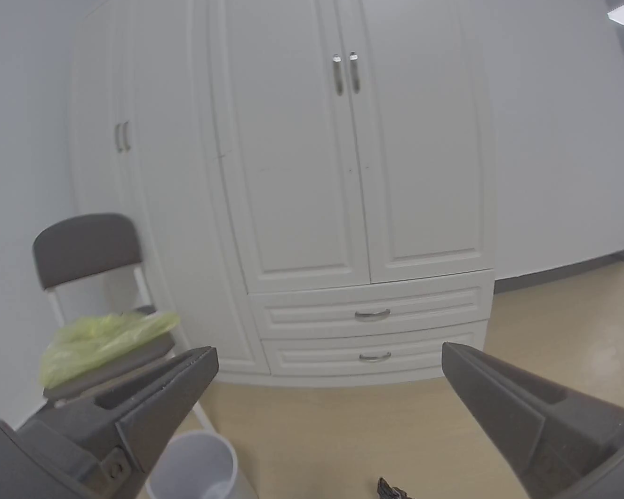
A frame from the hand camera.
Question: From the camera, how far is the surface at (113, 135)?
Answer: 70.4 cm.

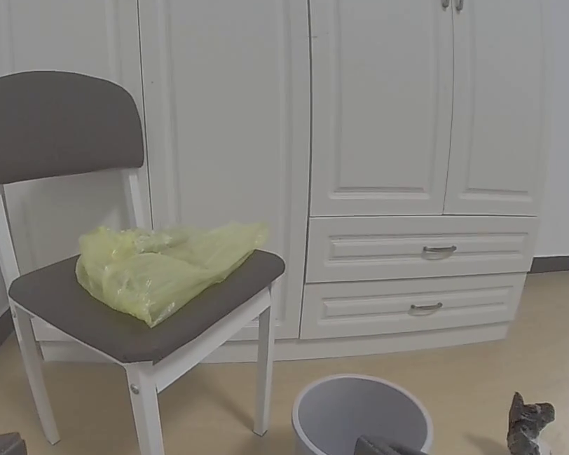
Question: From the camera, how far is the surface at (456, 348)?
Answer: 118.9 cm.

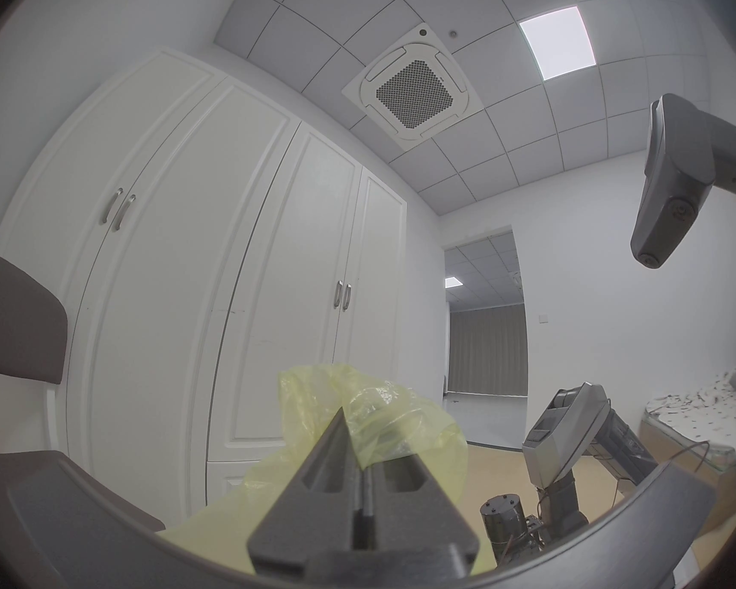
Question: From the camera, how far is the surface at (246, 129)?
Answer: 64.6 cm.

